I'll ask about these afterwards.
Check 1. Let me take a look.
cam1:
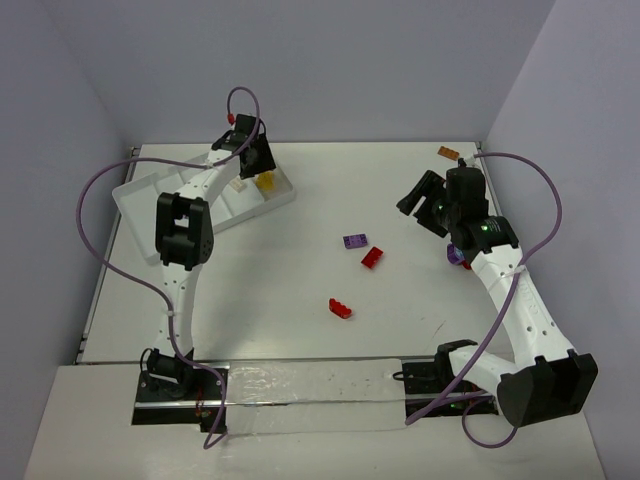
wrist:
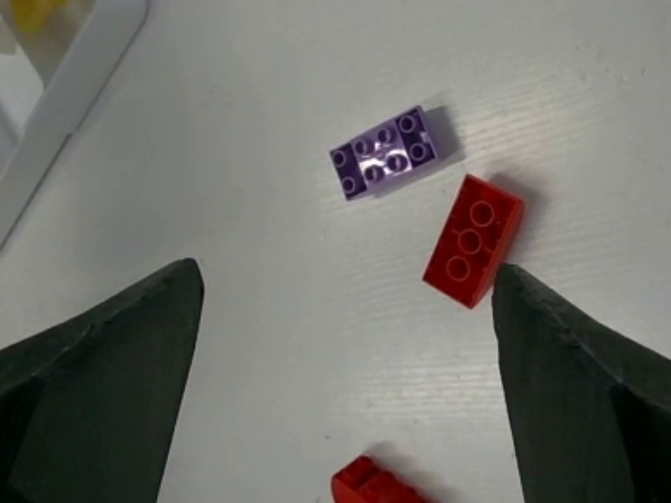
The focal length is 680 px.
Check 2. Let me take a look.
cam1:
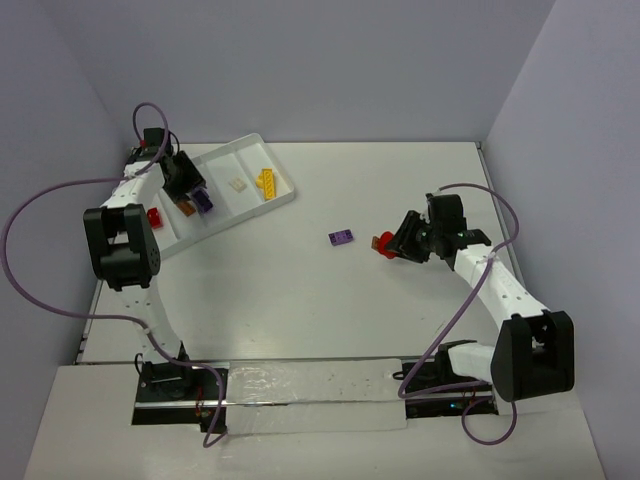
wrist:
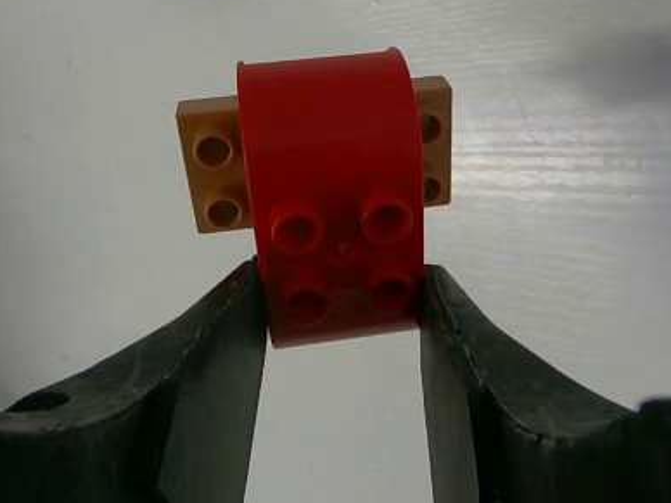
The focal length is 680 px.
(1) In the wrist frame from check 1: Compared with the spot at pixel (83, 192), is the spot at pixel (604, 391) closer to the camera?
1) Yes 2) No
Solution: 1
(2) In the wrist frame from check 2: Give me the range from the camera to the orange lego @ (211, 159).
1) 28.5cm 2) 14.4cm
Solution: 2
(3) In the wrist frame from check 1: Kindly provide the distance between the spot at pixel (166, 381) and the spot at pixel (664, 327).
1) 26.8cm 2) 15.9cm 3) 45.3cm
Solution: 1
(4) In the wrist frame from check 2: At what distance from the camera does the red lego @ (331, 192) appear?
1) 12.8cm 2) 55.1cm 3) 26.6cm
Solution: 1
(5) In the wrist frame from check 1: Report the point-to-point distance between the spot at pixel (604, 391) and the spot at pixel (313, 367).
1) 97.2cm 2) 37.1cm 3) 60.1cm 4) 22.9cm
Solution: 2
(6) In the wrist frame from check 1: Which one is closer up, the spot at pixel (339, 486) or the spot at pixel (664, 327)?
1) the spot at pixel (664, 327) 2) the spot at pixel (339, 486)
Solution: 1
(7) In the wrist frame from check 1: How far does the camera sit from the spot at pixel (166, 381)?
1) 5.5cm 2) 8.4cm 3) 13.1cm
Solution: 3
